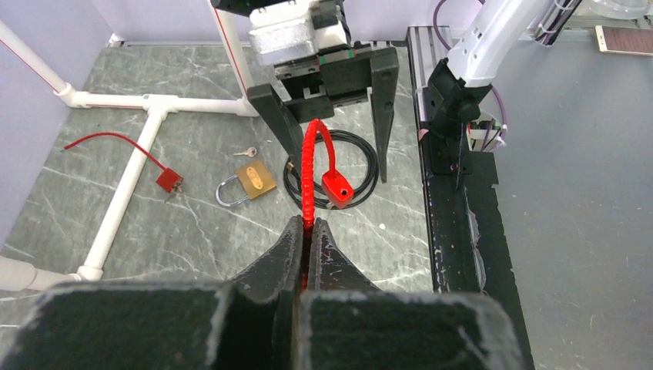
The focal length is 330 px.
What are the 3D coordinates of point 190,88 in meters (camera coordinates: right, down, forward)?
(-0.286, -0.209, 0.701)

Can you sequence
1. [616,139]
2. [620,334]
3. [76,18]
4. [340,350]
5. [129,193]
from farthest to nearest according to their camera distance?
[76,18], [616,139], [129,193], [620,334], [340,350]

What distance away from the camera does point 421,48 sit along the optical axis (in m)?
0.734

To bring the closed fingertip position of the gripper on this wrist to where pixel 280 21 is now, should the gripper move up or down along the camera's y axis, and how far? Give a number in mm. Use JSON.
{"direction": "up", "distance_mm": 116}

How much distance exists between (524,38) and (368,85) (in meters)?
0.654

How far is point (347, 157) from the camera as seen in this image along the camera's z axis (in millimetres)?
609

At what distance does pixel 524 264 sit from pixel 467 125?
246 millimetres

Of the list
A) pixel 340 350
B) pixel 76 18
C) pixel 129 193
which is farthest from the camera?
pixel 76 18

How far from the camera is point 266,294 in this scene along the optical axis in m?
0.069

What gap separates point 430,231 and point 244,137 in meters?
0.380

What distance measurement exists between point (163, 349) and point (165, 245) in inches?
22.65

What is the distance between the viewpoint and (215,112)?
659mm

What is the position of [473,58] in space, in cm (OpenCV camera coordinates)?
(20.5, -17.7, 45.6)

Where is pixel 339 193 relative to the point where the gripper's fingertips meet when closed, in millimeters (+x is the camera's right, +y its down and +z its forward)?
(20, -11, 168)

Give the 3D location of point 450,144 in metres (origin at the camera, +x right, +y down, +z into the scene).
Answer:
(0.225, -0.077, 0.600)

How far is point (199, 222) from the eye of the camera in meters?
0.560

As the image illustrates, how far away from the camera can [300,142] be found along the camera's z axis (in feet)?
1.046

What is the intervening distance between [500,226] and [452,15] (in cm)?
49.0

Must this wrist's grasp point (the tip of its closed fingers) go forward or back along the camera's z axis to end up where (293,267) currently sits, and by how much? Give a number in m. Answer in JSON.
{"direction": "back", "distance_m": 0.057}

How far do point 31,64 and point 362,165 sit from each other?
2.002 feet

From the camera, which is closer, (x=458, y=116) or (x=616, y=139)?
(x=458, y=116)

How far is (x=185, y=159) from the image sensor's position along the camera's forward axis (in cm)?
61.9

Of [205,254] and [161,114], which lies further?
[161,114]

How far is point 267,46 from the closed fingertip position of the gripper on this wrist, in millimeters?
122

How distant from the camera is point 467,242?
530mm

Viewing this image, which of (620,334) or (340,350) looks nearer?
(340,350)

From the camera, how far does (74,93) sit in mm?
658
